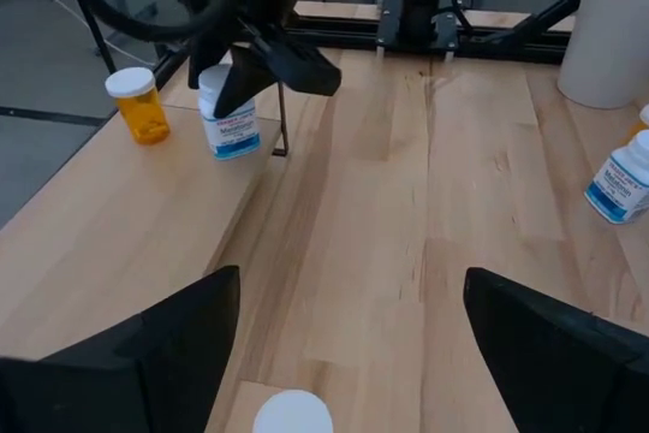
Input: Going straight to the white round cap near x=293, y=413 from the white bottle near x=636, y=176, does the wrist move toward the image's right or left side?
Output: left
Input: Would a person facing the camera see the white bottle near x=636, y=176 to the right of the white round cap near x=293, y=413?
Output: no
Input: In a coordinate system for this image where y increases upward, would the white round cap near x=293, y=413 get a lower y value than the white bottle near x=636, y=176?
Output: yes
